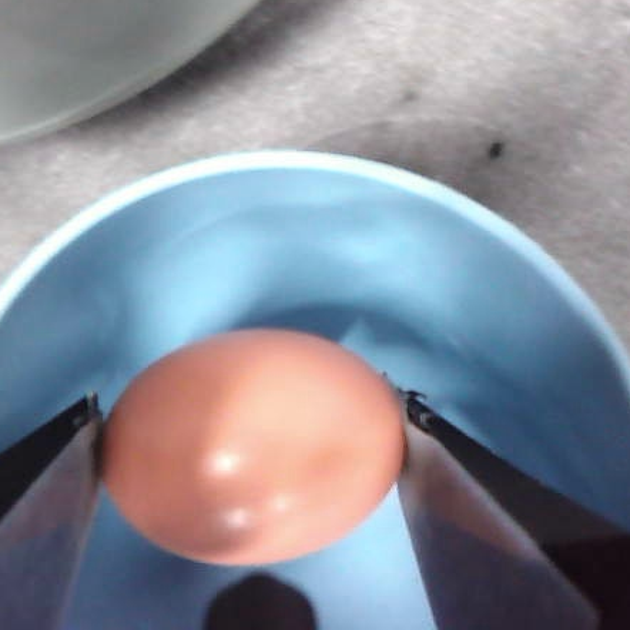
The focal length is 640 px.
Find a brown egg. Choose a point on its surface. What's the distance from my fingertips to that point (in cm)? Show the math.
Where the fingertips would meet: at (250, 410), depth ≈ 13.4 cm
Brown egg: at (254, 443), depth ≈ 10.3 cm
Forward = object depth - fingertip depth = 10.3 - 13.4 = -3.1 cm
Right of the fingertips ≈ 0.1 cm
Down from the fingertips ≈ 0.0 cm
Straight-line distance = √(forward² + right² + down²) = √((-3.1)² + 0.1² + 0.0²) = 3.1 cm
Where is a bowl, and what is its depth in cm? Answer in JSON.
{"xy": [351, 251], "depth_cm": 12.6}
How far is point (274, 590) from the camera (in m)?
0.148
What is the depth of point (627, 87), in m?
0.151
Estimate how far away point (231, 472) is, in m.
0.102
